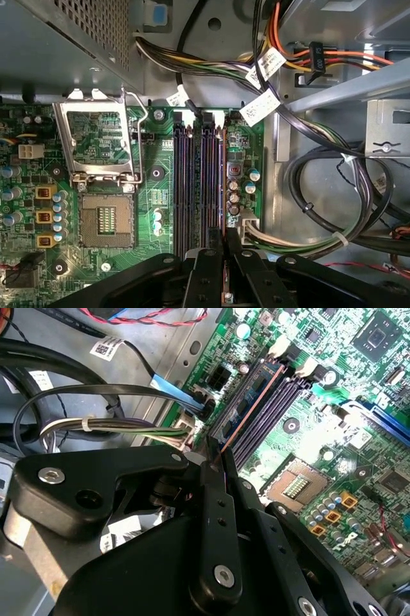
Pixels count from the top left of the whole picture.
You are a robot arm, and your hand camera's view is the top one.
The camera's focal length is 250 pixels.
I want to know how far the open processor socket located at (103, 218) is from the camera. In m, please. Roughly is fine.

It's about 0.19 m away.

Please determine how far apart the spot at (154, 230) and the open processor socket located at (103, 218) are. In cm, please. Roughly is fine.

That's roughly 4 cm.

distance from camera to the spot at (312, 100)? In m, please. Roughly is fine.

Estimated at 0.14 m.

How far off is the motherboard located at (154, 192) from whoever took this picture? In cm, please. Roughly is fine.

19 cm.

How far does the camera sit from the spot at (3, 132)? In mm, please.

185 mm from the camera.

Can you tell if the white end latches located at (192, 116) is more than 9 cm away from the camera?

Yes.

